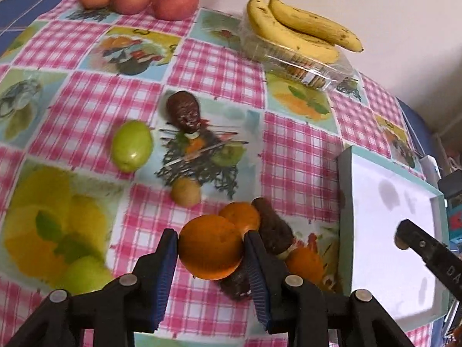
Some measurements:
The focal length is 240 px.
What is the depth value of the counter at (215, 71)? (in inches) about 11.5 in
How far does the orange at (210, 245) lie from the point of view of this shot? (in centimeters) about 11.3 cm
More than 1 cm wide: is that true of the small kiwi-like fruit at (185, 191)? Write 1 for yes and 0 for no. 1
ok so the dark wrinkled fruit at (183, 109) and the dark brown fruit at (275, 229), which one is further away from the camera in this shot the dark wrinkled fruit
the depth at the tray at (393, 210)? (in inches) about 10.4 in
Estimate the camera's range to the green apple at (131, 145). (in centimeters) about 19.1 cm
